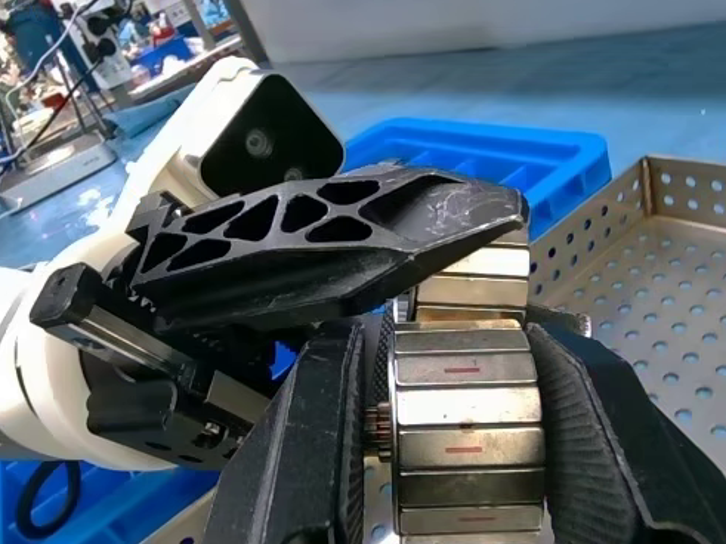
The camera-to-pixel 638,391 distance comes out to 7.1 cm.
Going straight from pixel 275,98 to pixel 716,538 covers 14.4 cm.
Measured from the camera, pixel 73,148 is 117.9 cm away.
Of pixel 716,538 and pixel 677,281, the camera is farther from pixel 677,281.
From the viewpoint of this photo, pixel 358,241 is 8.8 cm away.
